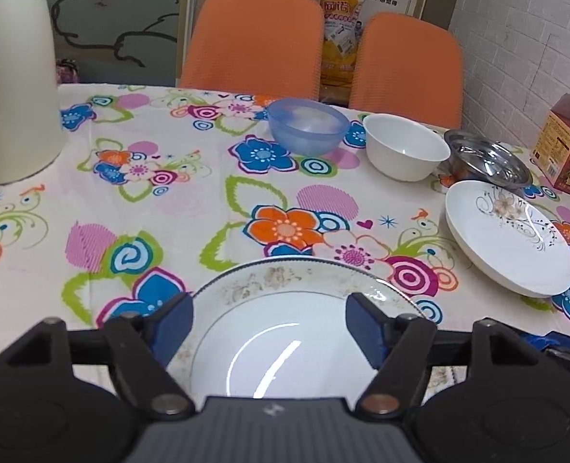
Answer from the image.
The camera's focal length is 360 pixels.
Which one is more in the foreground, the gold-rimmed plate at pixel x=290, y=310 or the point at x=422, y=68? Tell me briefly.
The gold-rimmed plate at pixel x=290, y=310 is nearer the lens.
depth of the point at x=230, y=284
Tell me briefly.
Close to 22.7cm.
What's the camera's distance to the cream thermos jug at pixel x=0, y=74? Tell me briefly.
Depth: 22.3cm.
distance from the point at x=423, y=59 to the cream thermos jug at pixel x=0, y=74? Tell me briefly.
My estimate is 104.0cm.
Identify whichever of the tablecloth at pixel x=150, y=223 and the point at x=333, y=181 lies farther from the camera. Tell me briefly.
The point at x=333, y=181 sits farther back.
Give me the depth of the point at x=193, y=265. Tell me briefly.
The camera is 27.1cm from the point at x=193, y=265.
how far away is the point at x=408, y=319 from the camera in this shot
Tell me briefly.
Roughly 10.6cm.
